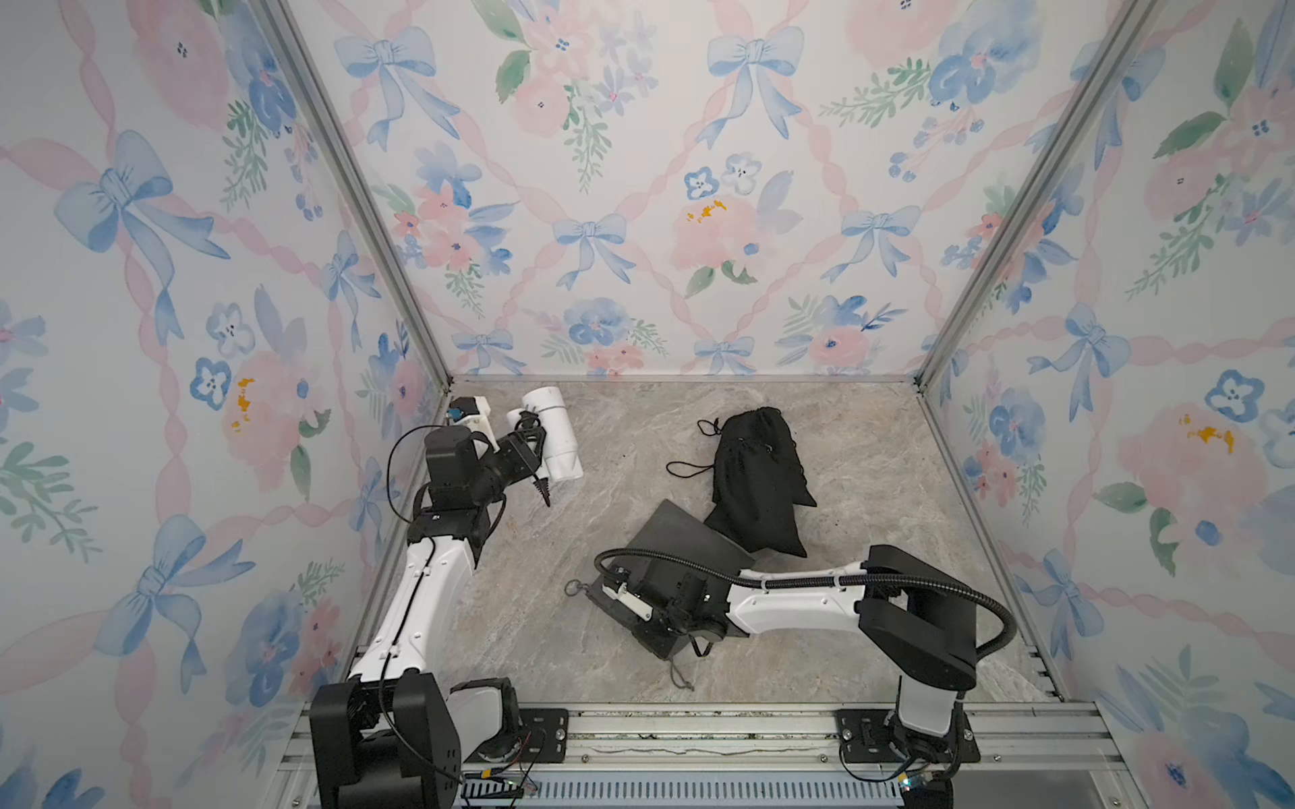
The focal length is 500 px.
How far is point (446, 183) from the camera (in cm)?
90.0
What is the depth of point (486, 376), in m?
1.25
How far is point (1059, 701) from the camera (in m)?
0.82
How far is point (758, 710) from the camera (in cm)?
78.8
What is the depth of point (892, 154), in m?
0.87
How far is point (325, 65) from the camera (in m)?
0.76
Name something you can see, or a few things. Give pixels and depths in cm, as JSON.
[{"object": "plain black drawstring pouch", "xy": [773, 433], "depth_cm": 102.6}]
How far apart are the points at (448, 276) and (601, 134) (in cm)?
43.0
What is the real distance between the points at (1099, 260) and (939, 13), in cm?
44.4
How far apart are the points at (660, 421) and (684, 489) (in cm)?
18.8
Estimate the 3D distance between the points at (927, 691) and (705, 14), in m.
0.91
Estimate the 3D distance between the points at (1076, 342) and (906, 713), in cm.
65.4
